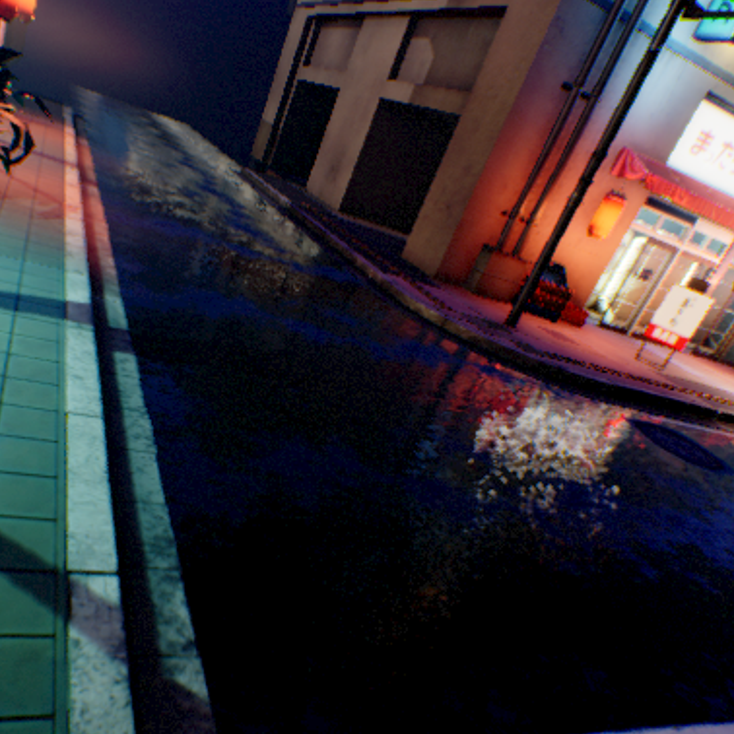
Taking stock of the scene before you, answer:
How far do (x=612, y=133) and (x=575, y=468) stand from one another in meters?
6.66

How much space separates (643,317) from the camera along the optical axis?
20.0 meters

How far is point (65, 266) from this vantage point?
5897 mm

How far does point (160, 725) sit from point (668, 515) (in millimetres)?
5998

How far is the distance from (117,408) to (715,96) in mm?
15232

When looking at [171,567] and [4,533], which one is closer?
[4,533]

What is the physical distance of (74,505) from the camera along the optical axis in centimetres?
290

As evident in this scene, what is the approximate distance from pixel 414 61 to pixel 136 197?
32.0ft

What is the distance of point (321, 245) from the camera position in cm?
1393

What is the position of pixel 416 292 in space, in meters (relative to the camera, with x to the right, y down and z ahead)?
(0.83, -1.35, 11.89)

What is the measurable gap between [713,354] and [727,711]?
17443 millimetres

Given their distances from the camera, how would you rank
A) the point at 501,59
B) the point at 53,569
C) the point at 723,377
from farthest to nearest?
the point at 723,377, the point at 501,59, the point at 53,569

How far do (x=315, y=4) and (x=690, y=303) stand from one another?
17.4 meters

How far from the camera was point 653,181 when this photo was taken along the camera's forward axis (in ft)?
46.0

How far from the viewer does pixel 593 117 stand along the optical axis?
13870 millimetres

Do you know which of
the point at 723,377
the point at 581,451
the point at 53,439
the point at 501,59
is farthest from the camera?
the point at 723,377

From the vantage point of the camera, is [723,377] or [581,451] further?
[723,377]

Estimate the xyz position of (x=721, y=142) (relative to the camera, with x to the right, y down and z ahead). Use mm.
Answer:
(7910, -5046, 15876)

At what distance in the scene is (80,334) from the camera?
4.66 m

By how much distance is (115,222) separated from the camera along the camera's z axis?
29.7 ft

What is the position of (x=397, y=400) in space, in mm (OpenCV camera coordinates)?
(276, 385, 6778)

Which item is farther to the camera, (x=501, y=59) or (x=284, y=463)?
(x=501, y=59)

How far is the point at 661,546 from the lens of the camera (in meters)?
6.01
